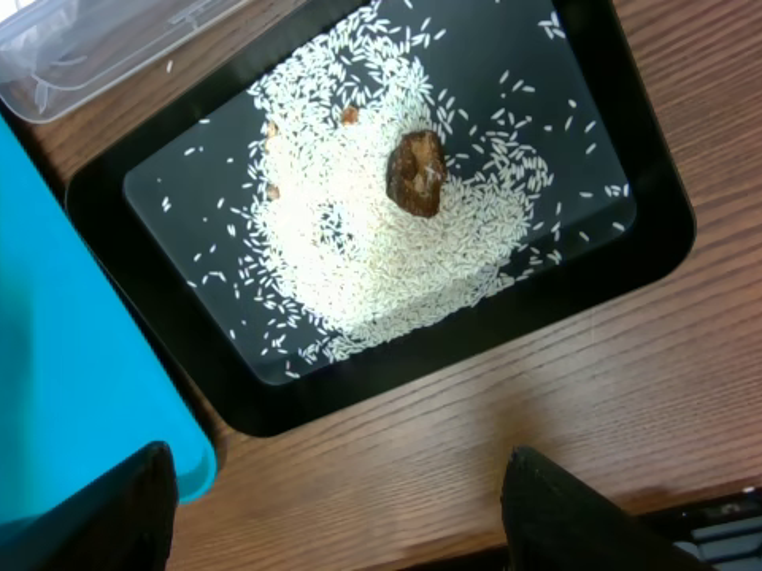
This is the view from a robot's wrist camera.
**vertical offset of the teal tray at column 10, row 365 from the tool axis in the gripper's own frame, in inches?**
5.5 in down

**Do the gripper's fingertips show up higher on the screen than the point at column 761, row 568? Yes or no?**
yes

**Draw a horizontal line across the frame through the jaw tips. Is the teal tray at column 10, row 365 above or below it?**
above

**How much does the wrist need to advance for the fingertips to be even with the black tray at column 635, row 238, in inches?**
7.2 in

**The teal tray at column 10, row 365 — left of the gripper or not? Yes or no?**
yes

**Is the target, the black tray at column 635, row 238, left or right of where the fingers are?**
right

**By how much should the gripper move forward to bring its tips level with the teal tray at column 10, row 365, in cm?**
24.4 cm

